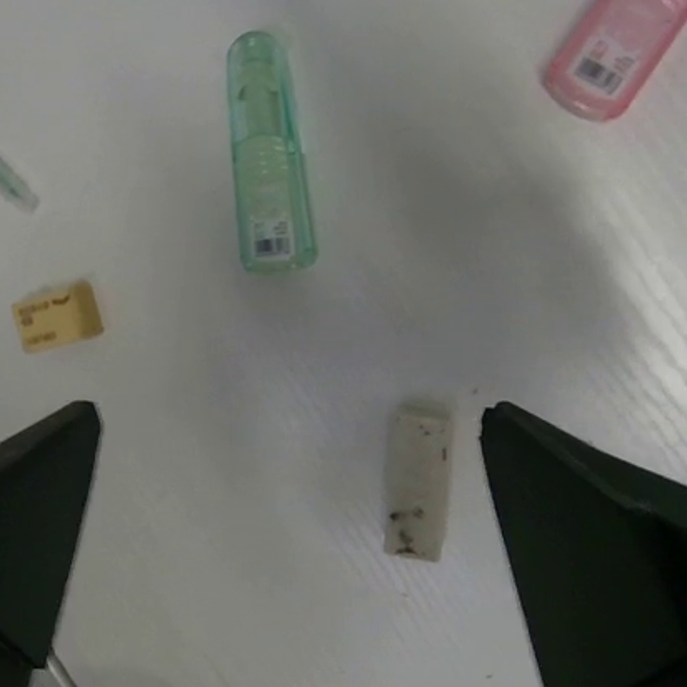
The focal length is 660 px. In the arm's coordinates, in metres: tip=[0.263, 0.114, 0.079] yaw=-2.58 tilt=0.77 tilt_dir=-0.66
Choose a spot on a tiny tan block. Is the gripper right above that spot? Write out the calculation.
Tiny tan block: at (60, 317)
Spot straight below the gripper: (375, 345)
Error right in the picture ~ -0.127 m
Error up in the picture ~ 0.008 m
Picture right, in the arm's axes = (cos(yaw), sin(yaw)) = (cos(-2.58), sin(-2.58)) = (-0.846, -0.533)
Picture up, in the arm's axes = (-sin(yaw), cos(yaw)) = (0.533, -0.846)
Move = error right * picture right + error up * picture up = -0.127 * (-0.846, -0.533) + 0.008 * (0.533, -0.846) = (0.112, 0.061) m
Target = tip + move = (0.263, 0.114) + (0.112, 0.061) = (0.375, 0.175) m
Length of the move = sqrt(0.112**2 + 0.061**2) = 0.128 m
Lined up (within 0.02 m)? 0.128 >= 0.02, so no
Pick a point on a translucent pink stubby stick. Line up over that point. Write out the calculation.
Translucent pink stubby stick: at (616, 47)
Spot straight below the gripper: (375, 345)
Error right in the picture ~ 0.074 m
Error up in the picture ~ 0.095 m
Picture right, in the arm's axes = (cos(yaw), sin(yaw)) = (cos(-2.58), sin(-2.58)) = (-0.846, -0.533)
Picture up, in the arm's axes = (-sin(yaw), cos(yaw)) = (0.533, -0.846)
Move = error right * picture right + error up * picture up = 0.074 * (-0.846, -0.533) + 0.095 * (0.533, -0.846) = (-0.012, -0.120) m
Target = tip + move = (0.263, 0.114) + (-0.012, -0.120) = (0.251, -0.006) m
Length of the move = sqrt((-0.012)**2 + (-0.120)**2) = 0.121 m
Lined up before moving (within 0.02 m)? 0.121 >= 0.02, so no
